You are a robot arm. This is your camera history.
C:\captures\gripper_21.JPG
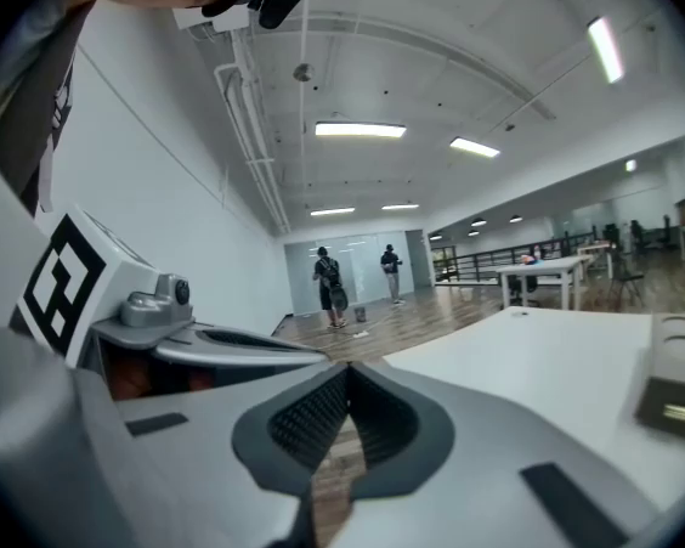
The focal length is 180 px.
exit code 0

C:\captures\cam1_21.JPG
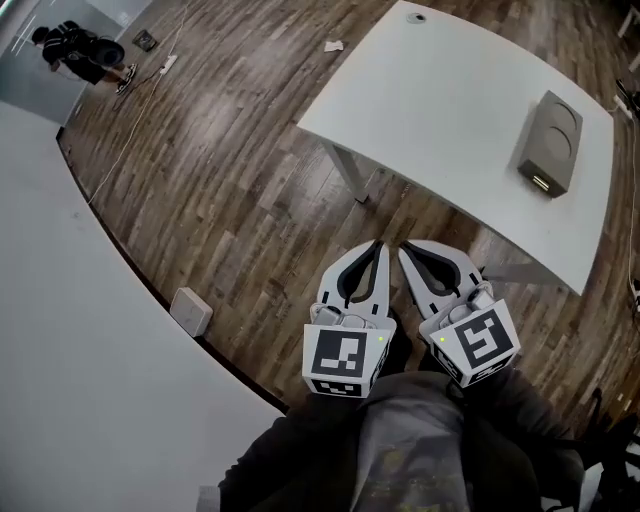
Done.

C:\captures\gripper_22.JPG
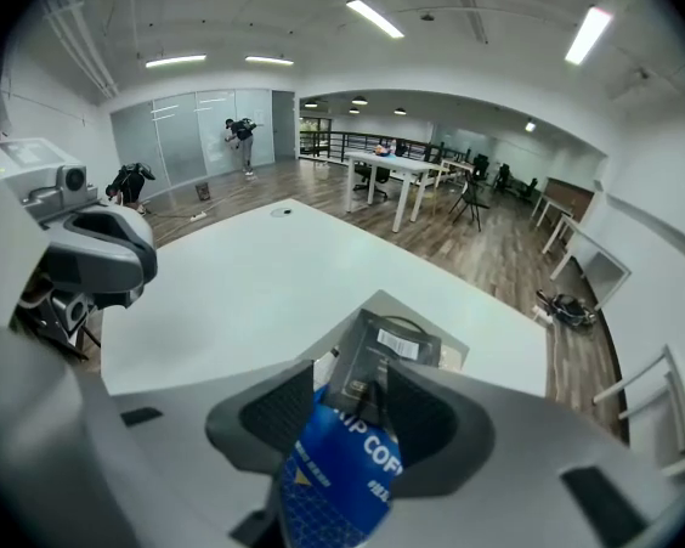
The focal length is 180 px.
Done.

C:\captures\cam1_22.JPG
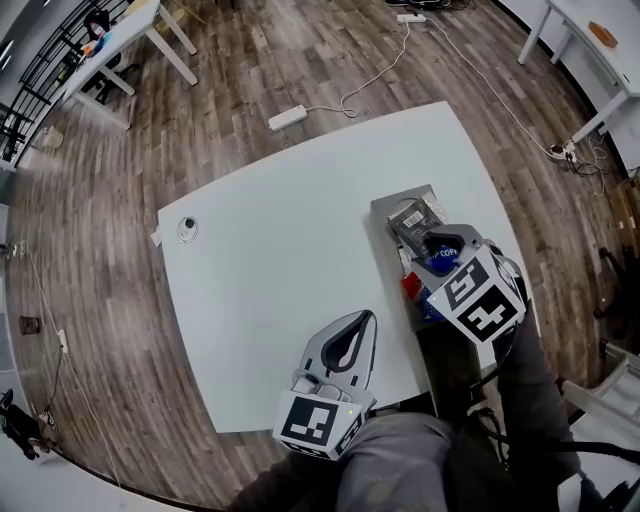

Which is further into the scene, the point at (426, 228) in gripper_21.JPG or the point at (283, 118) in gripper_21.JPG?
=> The point at (426, 228) in gripper_21.JPG
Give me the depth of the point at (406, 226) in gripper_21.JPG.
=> Roughly 5.74 metres
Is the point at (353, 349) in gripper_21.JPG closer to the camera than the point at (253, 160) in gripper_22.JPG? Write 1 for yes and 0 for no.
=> 1
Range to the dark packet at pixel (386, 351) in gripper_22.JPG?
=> Roughly 0.15 metres
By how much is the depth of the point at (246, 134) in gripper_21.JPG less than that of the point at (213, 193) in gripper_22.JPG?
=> 1.36 metres
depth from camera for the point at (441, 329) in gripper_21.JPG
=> Roughly 2.37 metres
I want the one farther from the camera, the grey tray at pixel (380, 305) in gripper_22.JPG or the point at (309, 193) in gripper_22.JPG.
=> The point at (309, 193) in gripper_22.JPG
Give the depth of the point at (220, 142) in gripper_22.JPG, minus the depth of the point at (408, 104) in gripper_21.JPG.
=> 1.46 metres
